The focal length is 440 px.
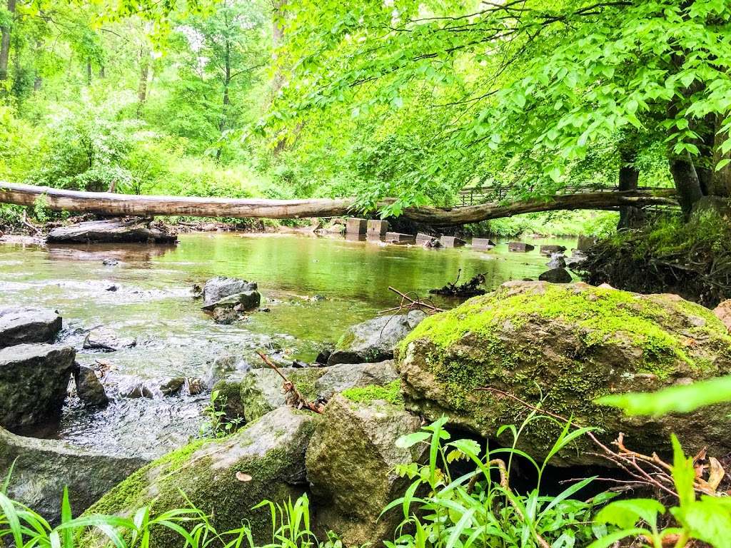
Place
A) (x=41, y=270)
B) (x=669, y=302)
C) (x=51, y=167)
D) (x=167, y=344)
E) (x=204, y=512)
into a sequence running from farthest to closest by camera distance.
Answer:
(x=51, y=167), (x=41, y=270), (x=167, y=344), (x=669, y=302), (x=204, y=512)

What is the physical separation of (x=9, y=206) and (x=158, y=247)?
4.50m

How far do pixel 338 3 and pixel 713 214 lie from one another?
5700mm

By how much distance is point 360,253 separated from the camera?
13.9 metres

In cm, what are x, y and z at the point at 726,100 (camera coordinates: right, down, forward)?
(271, -130, 334)

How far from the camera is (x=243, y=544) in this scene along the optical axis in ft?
6.63

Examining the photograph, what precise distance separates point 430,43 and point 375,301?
3.99m

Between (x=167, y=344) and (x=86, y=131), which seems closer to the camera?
(x=167, y=344)

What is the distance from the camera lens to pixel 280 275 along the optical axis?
963cm

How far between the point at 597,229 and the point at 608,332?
1360 cm

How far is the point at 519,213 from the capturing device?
8.58 metres

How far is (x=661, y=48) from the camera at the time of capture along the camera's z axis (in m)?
3.75

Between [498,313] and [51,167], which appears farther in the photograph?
[51,167]

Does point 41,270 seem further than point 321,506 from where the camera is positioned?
Yes

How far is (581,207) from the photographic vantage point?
8.16m

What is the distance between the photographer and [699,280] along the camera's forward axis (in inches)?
222

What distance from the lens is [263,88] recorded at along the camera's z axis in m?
34.3

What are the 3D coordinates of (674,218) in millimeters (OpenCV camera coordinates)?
(4680, -837, 6723)

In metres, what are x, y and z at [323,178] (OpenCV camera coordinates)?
(-1.83, -4.10, 19.12)

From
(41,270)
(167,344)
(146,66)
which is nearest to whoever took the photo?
(167,344)

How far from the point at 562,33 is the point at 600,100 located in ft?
8.57

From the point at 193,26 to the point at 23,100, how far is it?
12.5 metres

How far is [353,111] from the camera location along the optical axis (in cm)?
496
